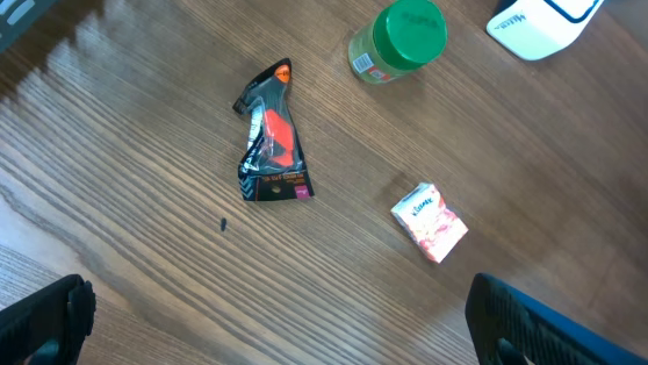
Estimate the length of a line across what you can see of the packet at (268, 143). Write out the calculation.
Real size ≈ 12.2 cm
Endpoints: (257, 76), (278, 199)
Size in pixels = √((278 - 257)² + (199 - 76)²) = 125 px
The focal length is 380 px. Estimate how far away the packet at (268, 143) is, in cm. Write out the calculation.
Depth = focal length · real size / size in pixels = 380 · 12.2 / 125 = 37.1 cm
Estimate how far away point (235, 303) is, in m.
0.373
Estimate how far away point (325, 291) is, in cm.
39.9
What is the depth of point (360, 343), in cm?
40.6
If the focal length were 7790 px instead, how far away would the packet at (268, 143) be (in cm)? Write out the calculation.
Depth = focal length · real size / size in pixels = 7790 · 12.2 / 125 = 760.3 cm
